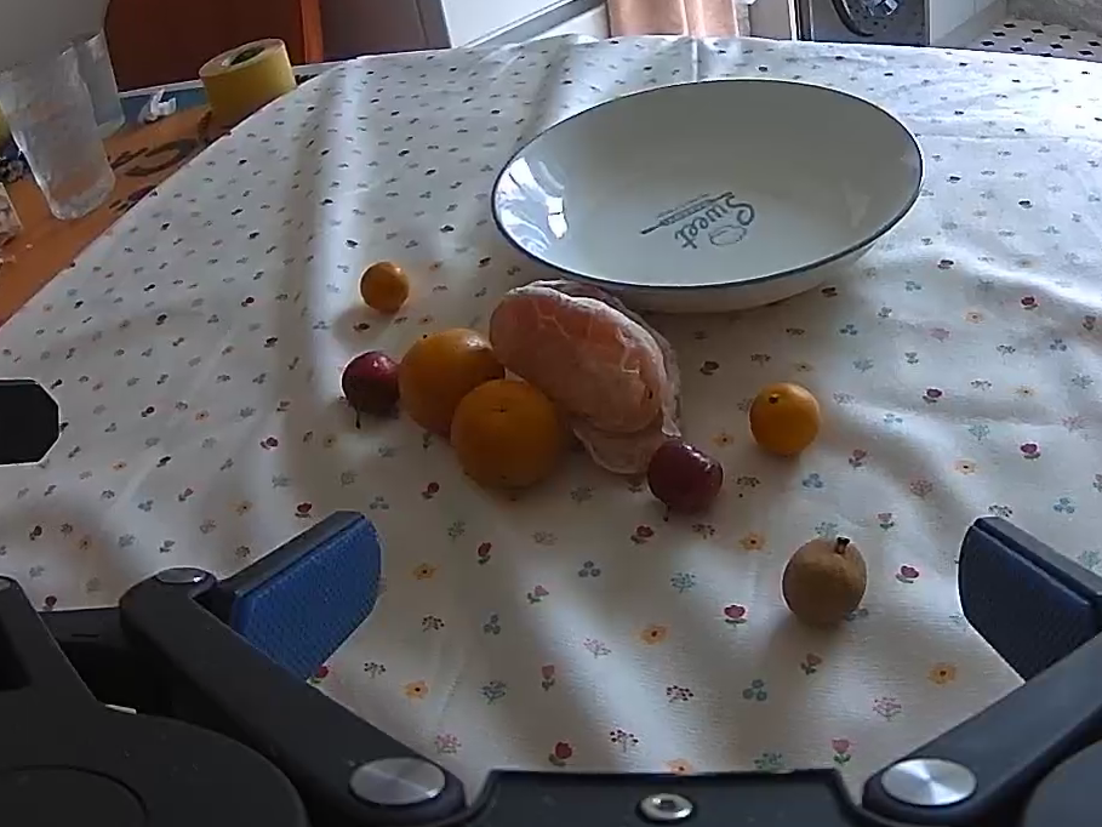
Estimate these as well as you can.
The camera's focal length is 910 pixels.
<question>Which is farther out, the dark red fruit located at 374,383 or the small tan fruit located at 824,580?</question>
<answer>The dark red fruit is further.</answer>
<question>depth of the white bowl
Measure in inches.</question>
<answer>Its depth is about 19.0 inches.</answer>
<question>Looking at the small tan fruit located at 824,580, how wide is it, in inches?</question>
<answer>Close to 1.0 inches.</answer>
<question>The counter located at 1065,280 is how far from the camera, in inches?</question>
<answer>It's 15.0 inches away.</answer>
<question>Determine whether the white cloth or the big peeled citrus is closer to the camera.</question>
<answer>the big peeled citrus</answer>
